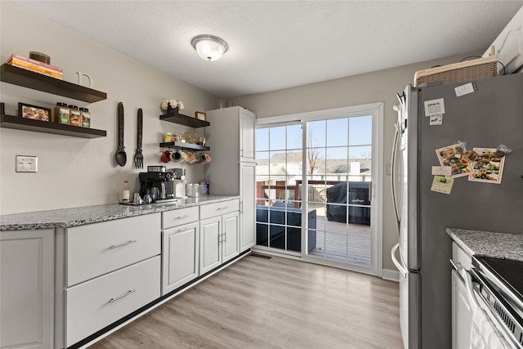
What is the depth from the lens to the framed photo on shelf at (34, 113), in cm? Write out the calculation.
Edge pixels: (17, 109), (51, 116)
Physical size parallel to the image plane ~ 25.5 cm
Apparent size = sqrt((51 - 17)**2 + (116 - 109)**2) = 35 px
Focal length ~ 230 px
Depth = focal length * physical size / apparent size = 230 * 25.5 / 35 = 167.6 cm
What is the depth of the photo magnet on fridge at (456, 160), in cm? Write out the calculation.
Edge pixels: (450, 145), (460, 177)
Physical size parallel to the image plane ~ 18.7 cm
Apparent size = sqrt((460 - 450)**2 + (177 - 145)**2) = 34 px
Depth = focal length * physical size / apparent size = 230 * 18.7 / 34 = 126.5 cm
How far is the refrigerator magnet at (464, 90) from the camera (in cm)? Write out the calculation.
Edge pixels: (455, 93), (475, 85)
Physical size parallel to the image plane ~ 12.2 cm
Apparent size = sqrt((475 - 455)**2 + (93 - 85)**2) = 22 px
Depth = focal length * physical size / apparent size = 230 * 12.2 / 22 = 127.5 cm
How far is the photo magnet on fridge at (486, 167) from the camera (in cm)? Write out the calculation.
Edge pixels: (489, 147), (484, 182)
Physical size parallel to the image plane ~ 18.9 cm
Apparent size = sqrt((489 - 484)**2 + (182 - 147)**2) = 35 px
Depth = focal length * physical size / apparent size = 230 * 18.9 / 35 = 124.2 cm
